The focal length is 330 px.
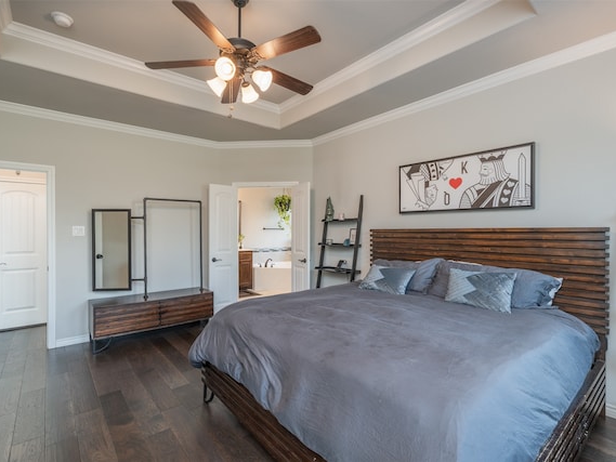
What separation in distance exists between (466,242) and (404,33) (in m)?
1.98

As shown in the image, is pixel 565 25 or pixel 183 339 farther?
pixel 183 339

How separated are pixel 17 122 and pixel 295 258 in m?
3.72

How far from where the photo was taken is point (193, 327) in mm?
4518

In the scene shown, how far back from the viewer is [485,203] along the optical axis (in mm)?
3153

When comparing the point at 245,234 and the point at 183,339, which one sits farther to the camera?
the point at 245,234

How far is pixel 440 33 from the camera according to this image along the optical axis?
2.70 metres

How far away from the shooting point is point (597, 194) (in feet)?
8.36

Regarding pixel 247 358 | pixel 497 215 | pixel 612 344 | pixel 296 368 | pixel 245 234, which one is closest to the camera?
pixel 296 368

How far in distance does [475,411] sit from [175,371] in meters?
2.78

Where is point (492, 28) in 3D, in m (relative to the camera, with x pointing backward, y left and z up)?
(-2.40, -1.32, 1.46)

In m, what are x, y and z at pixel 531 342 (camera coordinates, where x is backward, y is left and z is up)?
(-1.75, -1.17, -0.58)

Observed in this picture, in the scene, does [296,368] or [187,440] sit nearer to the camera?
[296,368]

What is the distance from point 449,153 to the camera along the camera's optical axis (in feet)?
11.3

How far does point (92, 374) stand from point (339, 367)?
2767 mm

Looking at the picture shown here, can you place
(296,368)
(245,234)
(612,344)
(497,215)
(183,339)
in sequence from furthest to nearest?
(245,234) → (183,339) → (497,215) → (612,344) → (296,368)

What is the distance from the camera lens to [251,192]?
7.67 metres

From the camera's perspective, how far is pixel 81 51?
116 inches

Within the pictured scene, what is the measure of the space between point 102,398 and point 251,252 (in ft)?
15.6

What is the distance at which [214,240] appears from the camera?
486cm

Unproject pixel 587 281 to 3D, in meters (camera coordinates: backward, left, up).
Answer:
(-2.50, -2.08, -0.38)

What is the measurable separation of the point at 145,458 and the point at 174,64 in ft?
8.42

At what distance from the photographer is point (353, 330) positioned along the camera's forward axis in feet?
6.26
